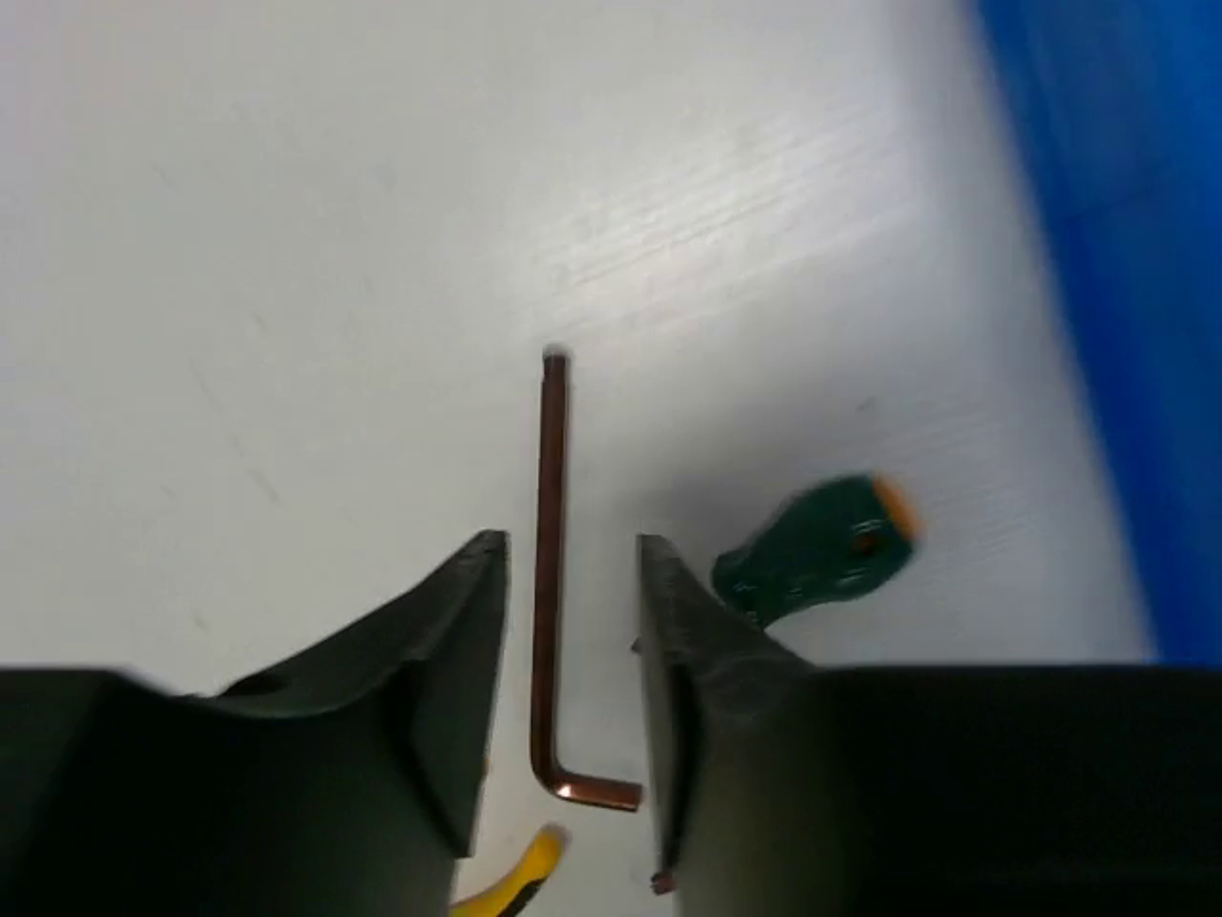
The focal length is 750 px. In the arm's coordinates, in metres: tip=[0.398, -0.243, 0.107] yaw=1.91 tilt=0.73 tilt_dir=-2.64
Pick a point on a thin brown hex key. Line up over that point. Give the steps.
Thin brown hex key: pixel (579, 788)
Spot straight below the gripper: (628, 468)
Error right in the image: about -0.017 m
Error up in the image: about -0.117 m
Image right, in the arm's axes = (cos(yaw), sin(yaw)) = (cos(1.91), sin(1.91)) = (-0.333, 0.943)
Image up, in the arm's axes = (-sin(yaw), cos(yaw)) = (-0.943, -0.333)
Move = error right * image right + error up * image up = -0.017 * (-0.333, 0.943) + (-0.117) * (-0.943, -0.333) = (0.116, 0.023) m
Goal = tip + move = (0.398, -0.243) + (0.116, 0.023) = (0.514, -0.220) m
Length of the move = sqrt(0.116^2 + 0.023^2) = 0.118 m
Lined up before the move (within 0.02 m)? 0.118 >= 0.02, so no
